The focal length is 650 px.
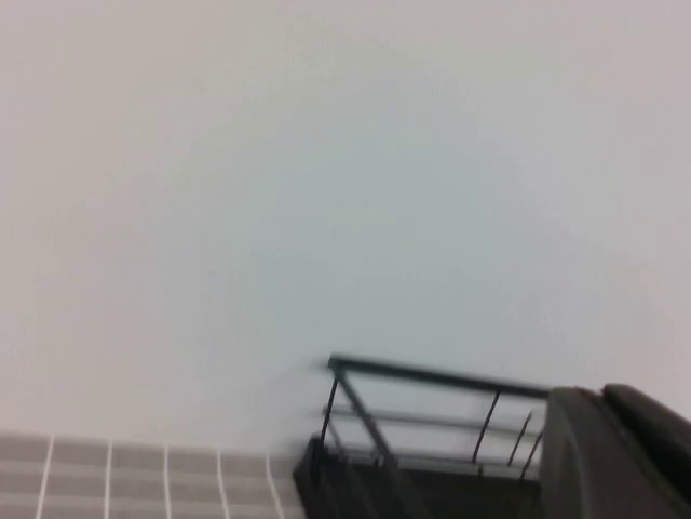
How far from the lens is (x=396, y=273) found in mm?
557

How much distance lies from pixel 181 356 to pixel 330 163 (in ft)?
0.64

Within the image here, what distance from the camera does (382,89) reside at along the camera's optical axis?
49.8 centimetres

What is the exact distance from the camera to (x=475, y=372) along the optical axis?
2.031 ft

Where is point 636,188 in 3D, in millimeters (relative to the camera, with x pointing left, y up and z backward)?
(-266, 72, -592)

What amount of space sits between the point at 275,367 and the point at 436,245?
17.2cm

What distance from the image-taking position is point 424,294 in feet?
1.88

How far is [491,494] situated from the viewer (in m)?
0.64

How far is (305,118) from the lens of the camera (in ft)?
1.61

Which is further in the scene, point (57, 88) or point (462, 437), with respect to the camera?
point (462, 437)

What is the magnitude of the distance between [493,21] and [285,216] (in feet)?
0.71

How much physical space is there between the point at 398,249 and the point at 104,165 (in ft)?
0.79

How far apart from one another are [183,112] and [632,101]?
1.215ft

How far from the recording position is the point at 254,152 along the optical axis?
0.49 m

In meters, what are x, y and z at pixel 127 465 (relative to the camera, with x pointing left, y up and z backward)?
(0.172, -0.159, -0.530)

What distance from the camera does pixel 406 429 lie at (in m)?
0.63

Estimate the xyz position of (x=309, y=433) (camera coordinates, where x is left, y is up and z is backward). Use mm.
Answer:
(29, -150, -593)

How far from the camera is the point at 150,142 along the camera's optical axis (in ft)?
1.51

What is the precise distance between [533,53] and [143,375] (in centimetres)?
40.2

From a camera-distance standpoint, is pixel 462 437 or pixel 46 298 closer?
pixel 46 298

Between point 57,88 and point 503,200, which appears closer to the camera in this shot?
point 57,88
